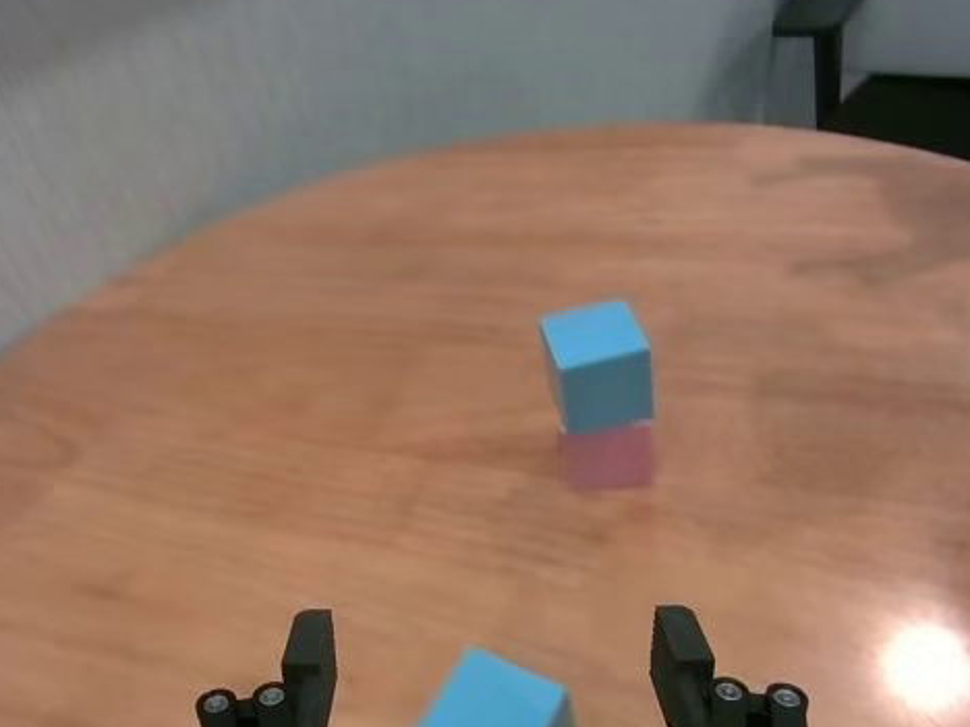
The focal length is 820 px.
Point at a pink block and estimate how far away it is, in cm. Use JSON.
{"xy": [610, 458], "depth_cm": 28.3}
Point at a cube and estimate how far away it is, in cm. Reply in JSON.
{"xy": [496, 723], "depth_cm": 20.2}
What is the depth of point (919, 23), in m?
1.151
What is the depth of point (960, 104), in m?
1.124
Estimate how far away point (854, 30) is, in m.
1.197
